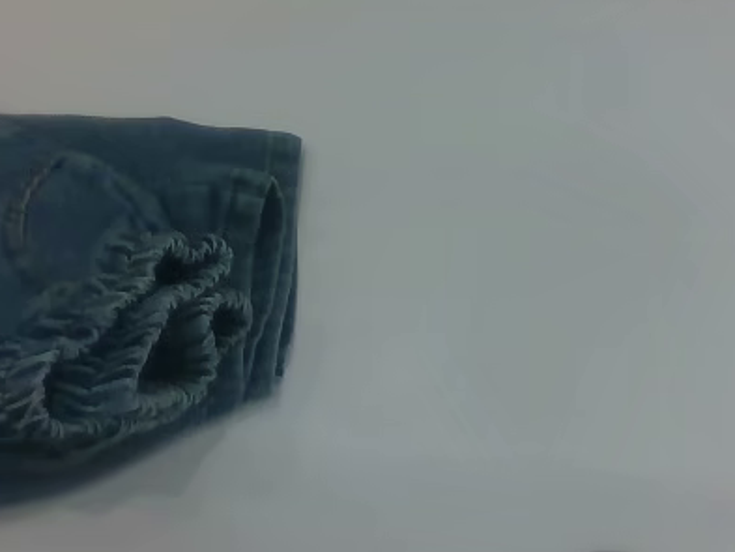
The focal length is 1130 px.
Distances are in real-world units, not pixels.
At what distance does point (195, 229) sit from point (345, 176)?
3.69 inches

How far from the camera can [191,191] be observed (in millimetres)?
585

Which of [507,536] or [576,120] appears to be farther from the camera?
[576,120]

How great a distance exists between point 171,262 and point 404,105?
212 mm

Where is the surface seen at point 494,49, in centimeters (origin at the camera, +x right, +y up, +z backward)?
(7.6, 13.6, -68.9)

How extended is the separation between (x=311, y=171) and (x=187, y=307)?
0.523ft

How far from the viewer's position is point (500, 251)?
1.896ft

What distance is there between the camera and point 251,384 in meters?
0.525

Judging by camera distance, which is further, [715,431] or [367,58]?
[367,58]

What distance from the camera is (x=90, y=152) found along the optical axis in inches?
24.37

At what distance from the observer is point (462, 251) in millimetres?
579

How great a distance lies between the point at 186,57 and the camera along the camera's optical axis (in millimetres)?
694

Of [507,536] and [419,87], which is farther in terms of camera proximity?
[419,87]

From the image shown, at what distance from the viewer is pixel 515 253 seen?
576 mm

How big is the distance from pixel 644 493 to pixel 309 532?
143mm

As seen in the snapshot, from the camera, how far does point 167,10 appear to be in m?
0.727

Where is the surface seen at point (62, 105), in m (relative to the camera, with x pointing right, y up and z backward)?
(-0.175, 0.098, -0.668)

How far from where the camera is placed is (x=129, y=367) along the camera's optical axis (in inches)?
17.83

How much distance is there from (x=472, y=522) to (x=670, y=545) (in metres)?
0.082

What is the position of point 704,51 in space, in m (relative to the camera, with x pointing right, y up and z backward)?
(0.200, 0.133, -0.680)

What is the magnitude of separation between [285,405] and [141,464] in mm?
69
